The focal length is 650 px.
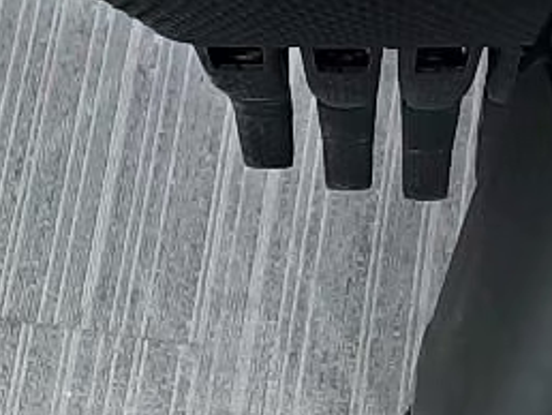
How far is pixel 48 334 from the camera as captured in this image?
0.648 meters

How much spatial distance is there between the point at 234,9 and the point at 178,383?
575 millimetres

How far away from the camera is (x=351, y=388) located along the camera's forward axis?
584 millimetres

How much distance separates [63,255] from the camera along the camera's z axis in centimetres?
64.4

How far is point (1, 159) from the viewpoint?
66.1 centimetres

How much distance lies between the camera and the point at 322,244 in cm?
59.3

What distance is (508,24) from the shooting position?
7.0 centimetres

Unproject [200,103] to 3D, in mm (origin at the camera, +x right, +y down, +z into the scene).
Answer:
(-68, -97, 624)

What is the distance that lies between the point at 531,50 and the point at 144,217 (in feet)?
1.899

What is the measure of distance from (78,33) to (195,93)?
0.129 metres

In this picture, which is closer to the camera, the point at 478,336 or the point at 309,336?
the point at 478,336

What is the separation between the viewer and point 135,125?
0.636m

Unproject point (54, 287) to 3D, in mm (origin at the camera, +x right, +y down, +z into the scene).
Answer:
(-196, 72, 646)

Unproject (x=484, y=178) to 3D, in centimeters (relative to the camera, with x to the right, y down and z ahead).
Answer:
(2.6, -0.3, 7.7)

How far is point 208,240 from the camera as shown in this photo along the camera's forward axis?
61.5cm

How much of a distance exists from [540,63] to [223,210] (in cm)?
55.6

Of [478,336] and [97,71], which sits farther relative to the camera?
[97,71]

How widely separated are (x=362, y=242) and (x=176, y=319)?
7.17 inches

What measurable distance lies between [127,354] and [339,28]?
58.7cm

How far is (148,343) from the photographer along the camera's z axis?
2.057 ft
